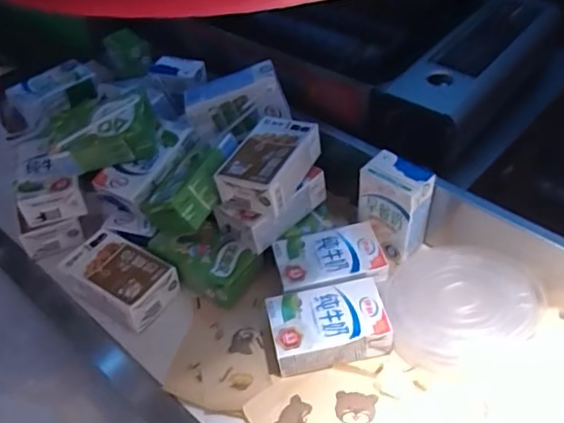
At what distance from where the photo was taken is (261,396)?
0.51m

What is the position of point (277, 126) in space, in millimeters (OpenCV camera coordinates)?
(-5, -91, 602)

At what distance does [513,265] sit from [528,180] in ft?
3.36

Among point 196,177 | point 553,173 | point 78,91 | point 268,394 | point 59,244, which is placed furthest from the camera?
point 553,173

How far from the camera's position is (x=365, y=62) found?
2.372 ft

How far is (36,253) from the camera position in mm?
644

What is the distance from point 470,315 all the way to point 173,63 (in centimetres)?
47.4

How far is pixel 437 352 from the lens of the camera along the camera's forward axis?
0.49m

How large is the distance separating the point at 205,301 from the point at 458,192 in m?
0.28

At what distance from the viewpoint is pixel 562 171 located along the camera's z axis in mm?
1448

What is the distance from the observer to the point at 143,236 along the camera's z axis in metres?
0.61

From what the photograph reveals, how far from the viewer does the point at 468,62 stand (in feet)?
2.12

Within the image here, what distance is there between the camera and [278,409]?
0.50 meters

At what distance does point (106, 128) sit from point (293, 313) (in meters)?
0.28

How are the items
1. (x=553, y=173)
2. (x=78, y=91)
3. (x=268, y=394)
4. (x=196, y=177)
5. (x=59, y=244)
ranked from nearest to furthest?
1. (x=268, y=394)
2. (x=196, y=177)
3. (x=59, y=244)
4. (x=78, y=91)
5. (x=553, y=173)

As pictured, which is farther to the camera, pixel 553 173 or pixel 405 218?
pixel 553 173

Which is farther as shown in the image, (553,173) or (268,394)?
(553,173)

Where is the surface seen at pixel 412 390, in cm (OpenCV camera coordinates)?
(11.6, 15.9, 50.0)

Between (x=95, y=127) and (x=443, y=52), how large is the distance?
1.319ft

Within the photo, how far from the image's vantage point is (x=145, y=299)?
0.56m

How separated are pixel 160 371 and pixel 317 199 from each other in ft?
0.79

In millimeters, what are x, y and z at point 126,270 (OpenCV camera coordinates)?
(-160, 60, 578)
